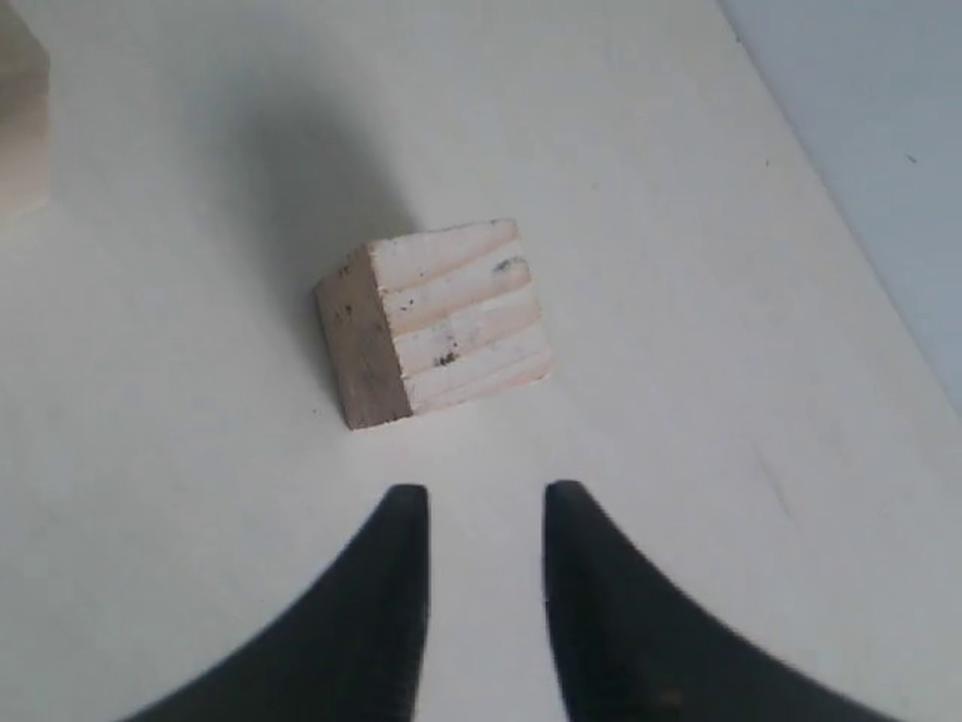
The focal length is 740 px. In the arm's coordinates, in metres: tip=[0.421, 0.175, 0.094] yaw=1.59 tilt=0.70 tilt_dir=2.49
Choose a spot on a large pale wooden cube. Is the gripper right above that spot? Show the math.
Large pale wooden cube: pixel (429, 315)
Where the gripper would land: (290, 502)
Gap right in the picture ≈ 0.023 m
Gap up in the picture ≈ 0.052 m
Picture right, in the arm's axes = (cos(yaw), sin(yaw)) = (cos(1.59), sin(1.59)) = (-0.019, 1.000)
Picture up, in the arm's axes = (-sin(yaw), cos(yaw)) = (-1.000, -0.019)
Move = gap right · picture right + gap up · picture up = 0.023 · (-0.019, 1.000) + 0.052 · (-1.000, -0.019) = (-0.052, 0.022) m
New position = tip + move = (0.421, 0.175) + (-0.052, 0.022) = (0.369, 0.197) m
Length of the move = √((-0.052)² + 0.022²) = 0.056 m
Lined up (within 0.02 m)? 0.056 ≥ 0.02, so no
